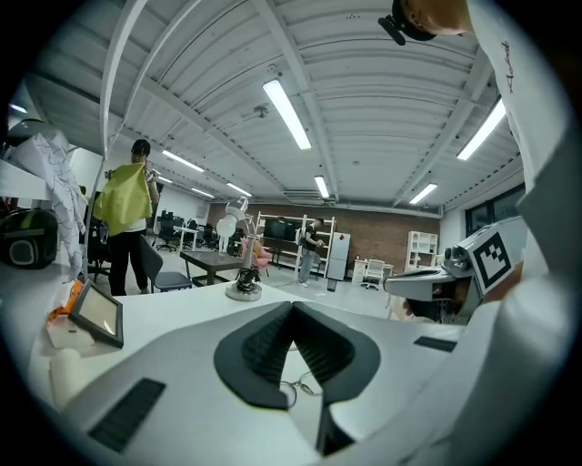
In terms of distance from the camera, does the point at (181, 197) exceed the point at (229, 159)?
yes
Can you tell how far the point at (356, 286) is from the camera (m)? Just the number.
3.53
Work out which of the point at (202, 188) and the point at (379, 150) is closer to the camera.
point at (379, 150)
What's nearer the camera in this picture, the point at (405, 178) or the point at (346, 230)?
point at (405, 178)
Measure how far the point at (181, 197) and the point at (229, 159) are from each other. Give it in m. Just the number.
2.98
